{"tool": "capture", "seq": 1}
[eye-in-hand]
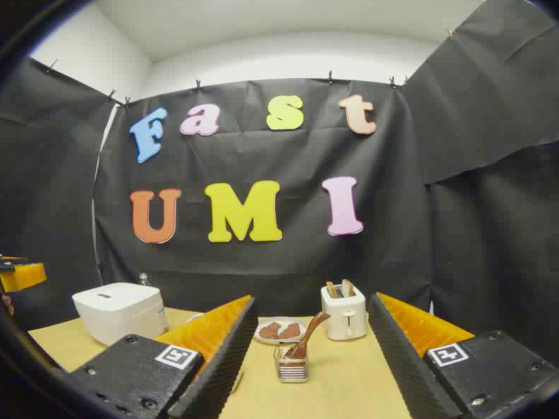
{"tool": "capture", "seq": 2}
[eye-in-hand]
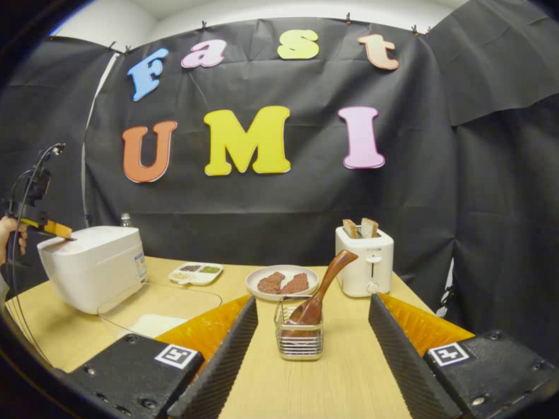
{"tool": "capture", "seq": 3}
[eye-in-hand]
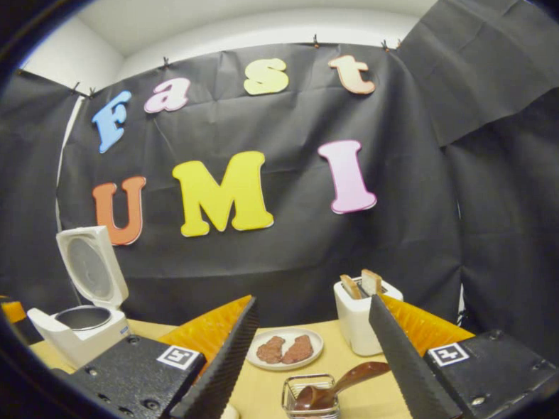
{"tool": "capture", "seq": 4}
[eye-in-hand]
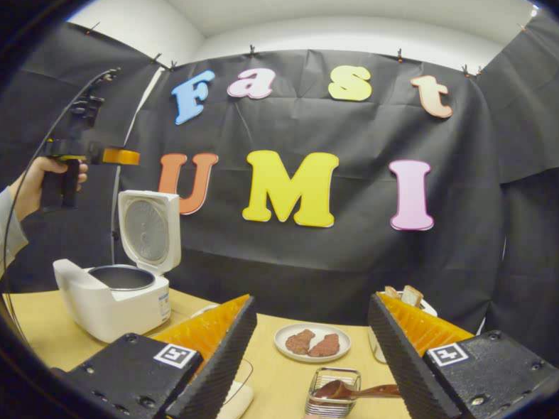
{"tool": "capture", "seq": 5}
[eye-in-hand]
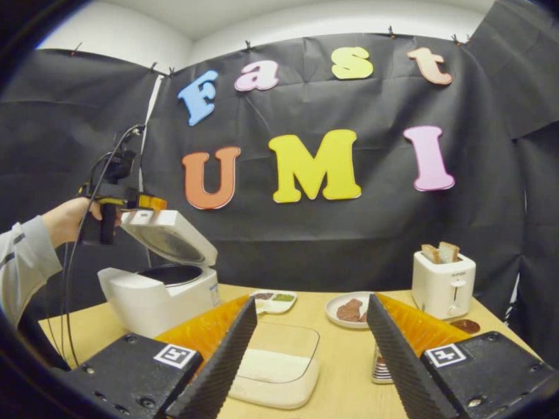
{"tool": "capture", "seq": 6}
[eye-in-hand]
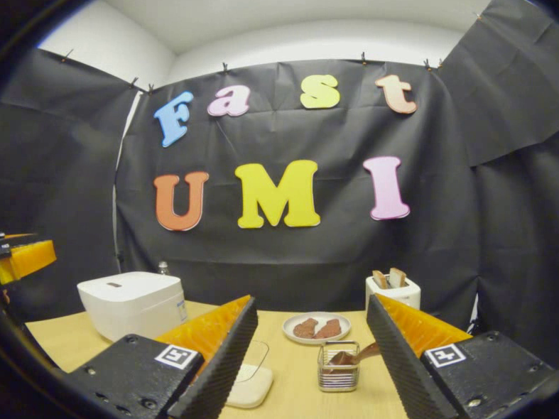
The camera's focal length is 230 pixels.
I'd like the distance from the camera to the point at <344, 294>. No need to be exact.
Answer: 87 cm
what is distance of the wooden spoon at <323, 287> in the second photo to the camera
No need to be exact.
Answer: 35 cm
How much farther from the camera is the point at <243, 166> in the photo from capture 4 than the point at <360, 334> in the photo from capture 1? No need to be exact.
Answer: 33 cm
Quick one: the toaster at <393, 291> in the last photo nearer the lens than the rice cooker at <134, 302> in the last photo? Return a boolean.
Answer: false
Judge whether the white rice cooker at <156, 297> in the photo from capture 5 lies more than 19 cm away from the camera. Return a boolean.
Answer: true
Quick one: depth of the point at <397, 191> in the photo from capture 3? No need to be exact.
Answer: 80 cm
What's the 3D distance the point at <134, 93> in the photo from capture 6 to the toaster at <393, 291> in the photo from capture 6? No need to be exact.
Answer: 161 cm
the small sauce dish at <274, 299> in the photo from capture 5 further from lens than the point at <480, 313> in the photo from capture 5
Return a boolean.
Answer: true
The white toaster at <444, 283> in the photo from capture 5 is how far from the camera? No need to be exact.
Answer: 40 cm
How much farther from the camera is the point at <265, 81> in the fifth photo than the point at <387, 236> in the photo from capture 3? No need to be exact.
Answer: 17 cm
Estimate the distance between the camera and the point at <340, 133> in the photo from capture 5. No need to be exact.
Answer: 87 cm
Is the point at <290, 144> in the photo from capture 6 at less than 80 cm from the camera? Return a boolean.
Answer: false
